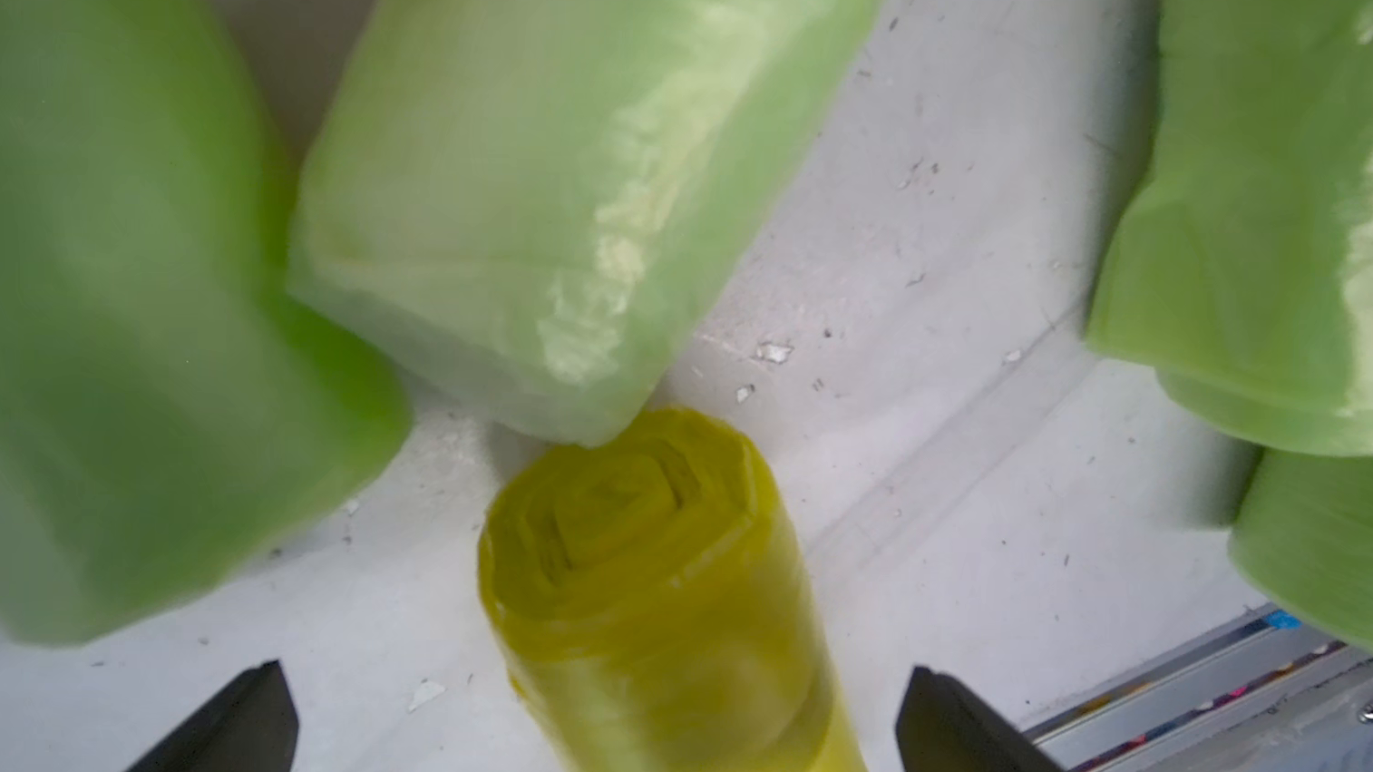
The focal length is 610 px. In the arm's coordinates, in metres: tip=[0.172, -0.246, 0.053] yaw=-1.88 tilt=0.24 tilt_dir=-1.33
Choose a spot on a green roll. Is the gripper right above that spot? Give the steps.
Green roll: at (1300, 282)
Spot straight below the gripper: (625, 707)
Error right in the image ~ 0.111 m
Error up in the image ~ 0.059 m
Image right, in the arm's axes = (cos(yaw), sin(yaw)) = (cos(-1.88), sin(-1.88)) = (-0.304, -0.953)
Image up, in the arm's axes = (-sin(yaw), cos(yaw)) = (0.953, -0.304)
Move = error right * image right + error up * image up = 0.111 * (-0.304, -0.953) + 0.059 * (0.953, -0.304) = (0.022, -0.124) m
Goal = tip + move = (0.172, -0.246) + (0.022, -0.124) = (0.194, -0.370) m
Distance to move = sqrt(0.022**2 + (-0.124)**2) = 0.126 m
Lined up (within 0.02 m)? 0.126 >= 0.02, so no
